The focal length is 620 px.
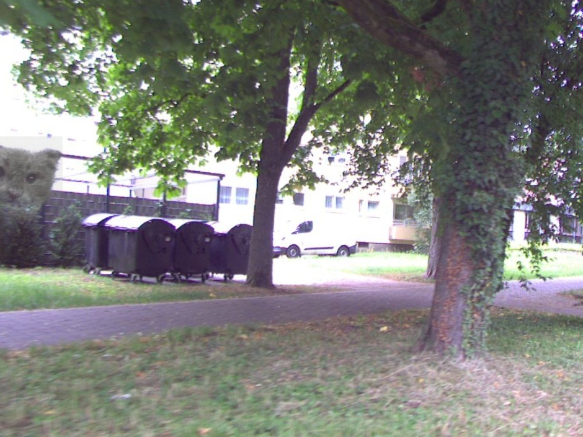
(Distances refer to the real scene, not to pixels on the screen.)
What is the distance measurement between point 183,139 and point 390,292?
5.55m

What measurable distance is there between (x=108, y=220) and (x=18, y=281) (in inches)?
105

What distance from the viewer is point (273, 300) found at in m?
11.3

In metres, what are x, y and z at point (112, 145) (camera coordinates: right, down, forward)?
(-3.72, -1.47, 13.39)

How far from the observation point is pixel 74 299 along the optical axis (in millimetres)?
10025

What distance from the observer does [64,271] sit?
602 inches

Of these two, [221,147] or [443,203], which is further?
[221,147]

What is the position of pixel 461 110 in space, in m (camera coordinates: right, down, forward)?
(1.50, -0.92, 5.34)

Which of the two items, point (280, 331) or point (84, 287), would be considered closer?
point (280, 331)

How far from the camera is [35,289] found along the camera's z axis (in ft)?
35.7

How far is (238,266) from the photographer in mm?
15335

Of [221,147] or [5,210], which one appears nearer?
[221,147]

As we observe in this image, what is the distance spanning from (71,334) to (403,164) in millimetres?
7034

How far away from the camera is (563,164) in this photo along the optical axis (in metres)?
7.14

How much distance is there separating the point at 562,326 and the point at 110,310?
6644 mm

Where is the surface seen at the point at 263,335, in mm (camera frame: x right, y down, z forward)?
(-321, 1341, 7313)

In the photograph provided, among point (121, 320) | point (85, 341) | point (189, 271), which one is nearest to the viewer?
point (85, 341)

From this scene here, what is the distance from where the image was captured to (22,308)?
364 inches

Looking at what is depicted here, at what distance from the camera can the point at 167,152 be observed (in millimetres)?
14367

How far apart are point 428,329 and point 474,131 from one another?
181cm

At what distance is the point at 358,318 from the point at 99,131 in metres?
7.13

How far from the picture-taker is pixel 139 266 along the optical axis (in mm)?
13648

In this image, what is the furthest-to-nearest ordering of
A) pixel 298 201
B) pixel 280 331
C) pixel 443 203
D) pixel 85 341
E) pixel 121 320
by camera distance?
1. pixel 298 201
2. pixel 121 320
3. pixel 280 331
4. pixel 85 341
5. pixel 443 203
